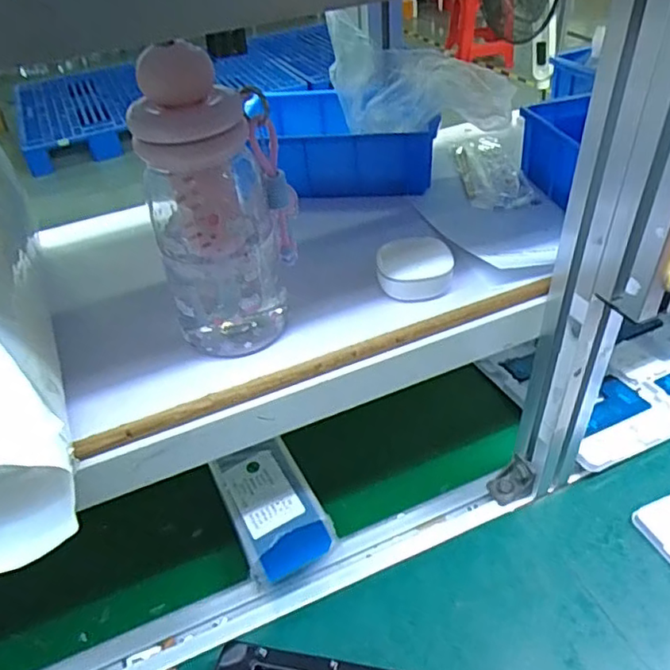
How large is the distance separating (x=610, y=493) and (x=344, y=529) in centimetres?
25.9

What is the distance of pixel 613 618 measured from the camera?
1.605ft

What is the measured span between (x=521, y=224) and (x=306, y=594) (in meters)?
0.375

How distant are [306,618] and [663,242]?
0.396 metres

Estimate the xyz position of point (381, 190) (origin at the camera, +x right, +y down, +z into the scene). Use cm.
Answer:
(4.6, -14.2, 58.3)

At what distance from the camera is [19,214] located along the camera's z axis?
468 millimetres

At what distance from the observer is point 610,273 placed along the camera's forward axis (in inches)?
15.43

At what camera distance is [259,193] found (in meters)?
0.378

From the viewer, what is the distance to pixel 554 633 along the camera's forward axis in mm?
479

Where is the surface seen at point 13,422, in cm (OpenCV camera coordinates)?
(-22.0, 6.0, 40.5)

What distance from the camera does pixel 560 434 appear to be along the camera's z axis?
0.517 metres

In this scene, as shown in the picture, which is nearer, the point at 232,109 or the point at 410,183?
the point at 232,109

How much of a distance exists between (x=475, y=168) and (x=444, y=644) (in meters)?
0.445

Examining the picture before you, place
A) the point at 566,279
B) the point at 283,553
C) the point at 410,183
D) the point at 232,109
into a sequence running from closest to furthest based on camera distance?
the point at 232,109
the point at 566,279
the point at 283,553
the point at 410,183

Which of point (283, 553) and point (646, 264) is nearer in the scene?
point (646, 264)

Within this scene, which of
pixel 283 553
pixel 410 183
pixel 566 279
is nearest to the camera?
pixel 566 279

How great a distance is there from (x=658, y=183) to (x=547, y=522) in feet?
1.122

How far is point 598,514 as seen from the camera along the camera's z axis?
0.557 m

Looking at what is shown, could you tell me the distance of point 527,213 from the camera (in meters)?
0.535

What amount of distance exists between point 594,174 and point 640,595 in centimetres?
35.9

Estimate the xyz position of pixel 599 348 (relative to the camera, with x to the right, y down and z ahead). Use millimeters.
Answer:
(207, 10, 463)

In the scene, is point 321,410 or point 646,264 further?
point 321,410

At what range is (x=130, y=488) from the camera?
0.399 m
